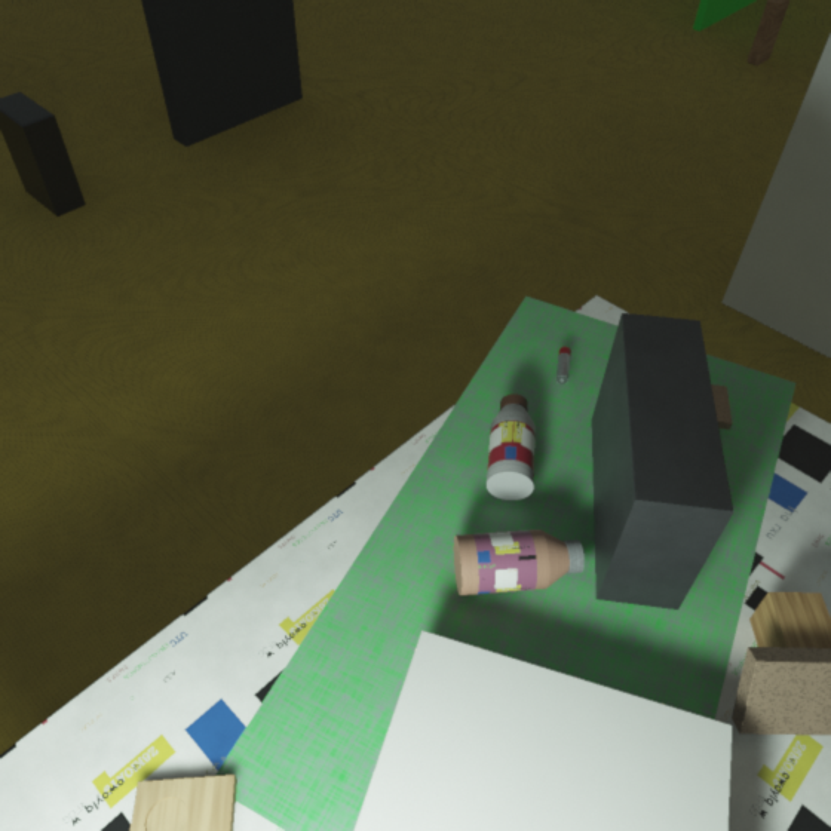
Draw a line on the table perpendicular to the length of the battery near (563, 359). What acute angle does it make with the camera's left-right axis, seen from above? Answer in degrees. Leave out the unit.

10

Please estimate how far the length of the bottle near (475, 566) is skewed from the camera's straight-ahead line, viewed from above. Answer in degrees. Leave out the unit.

84

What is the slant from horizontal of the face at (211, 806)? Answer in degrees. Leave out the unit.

0

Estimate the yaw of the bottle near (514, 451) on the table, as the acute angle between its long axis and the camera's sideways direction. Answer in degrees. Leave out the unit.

83

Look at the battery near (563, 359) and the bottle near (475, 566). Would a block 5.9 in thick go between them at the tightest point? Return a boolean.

True

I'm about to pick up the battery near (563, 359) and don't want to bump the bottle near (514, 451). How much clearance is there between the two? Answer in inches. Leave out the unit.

2.8

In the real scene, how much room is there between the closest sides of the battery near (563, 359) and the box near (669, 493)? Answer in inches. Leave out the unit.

2.3

